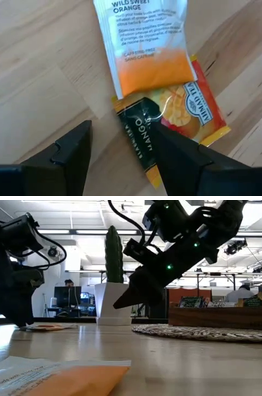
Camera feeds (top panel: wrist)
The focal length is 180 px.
**The white-and-orange sachet at pixel column 148, row 45 within 10 centimetres of the fingers' ends? Write 1 for yes and 0 for no.**
1

**Does reaching the yellow-red mango sachet at pixel column 178, row 116 mean moving the hand left or right?**
Right.

**Forward gap along the approach axis between gripper tips and the yellow-red mango sachet at pixel column 178, row 116?**
Roughly 0.8 centimetres.

